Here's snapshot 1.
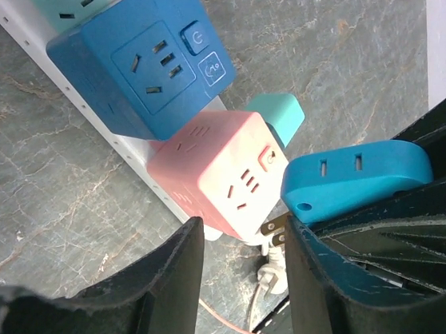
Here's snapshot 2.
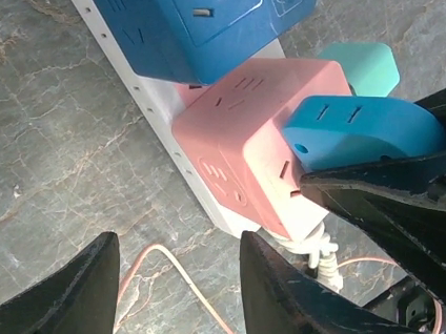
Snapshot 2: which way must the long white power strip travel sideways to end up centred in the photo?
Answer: right
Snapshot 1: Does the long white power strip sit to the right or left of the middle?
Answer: left
